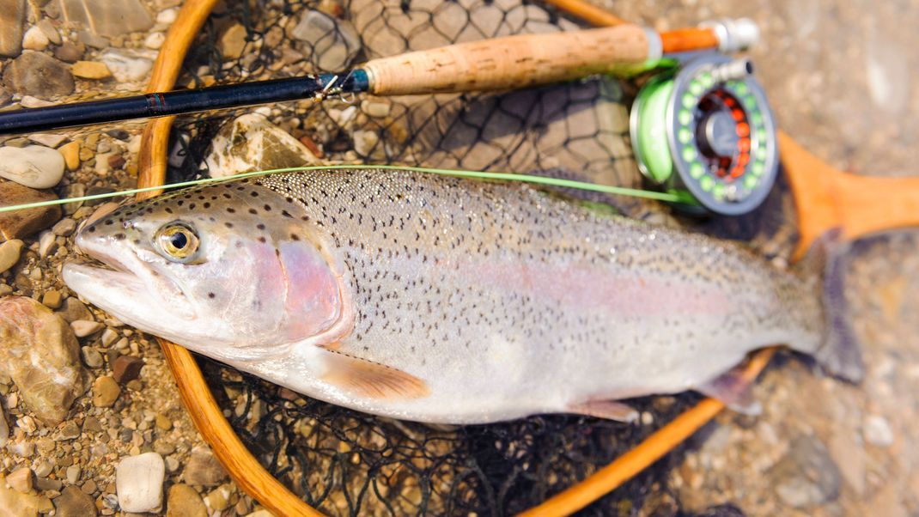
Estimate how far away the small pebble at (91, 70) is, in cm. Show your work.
Edge pixels: (70, 69), (111, 71)
True size: about 2.0 cm
Size in the image = sqrt((111 - 70)^2 + (71 - 69)^2) = 41 px
Focal length: about 1310 px
Distance from the camera = focal length * true size / size in the image = 1310 * 2.0 / 41 = 63.9 cm
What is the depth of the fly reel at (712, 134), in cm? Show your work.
Edge pixels: (704, 51), (703, 211)
True size: about 8.9 cm
Size in the image = sqrt((704 - 703)^2 + (211 - 51)^2) = 160 px
Distance from the camera = focal length * true size / size in the image = 1310 * 8.9 / 160 = 72.9 cm
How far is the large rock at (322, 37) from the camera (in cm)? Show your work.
Edge pixels: (297, 23), (355, 58)
True size: about 3.6 cm
Size in the image = sqrt((355 - 297)^2 + (58 - 23)^2) = 68 px
Distance from the camera = focal length * true size / size in the image = 1310 * 3.6 / 68 = 69.4 cm
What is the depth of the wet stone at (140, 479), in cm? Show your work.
Edge pixels: (140, 454), (140, 513)
True size: about 2.8 cm
Size in the image = 513 - 454 = 59 px
Distance from the camera = focal length * true size / size in the image = 1310 * 2.8 / 59 = 62.2 cm
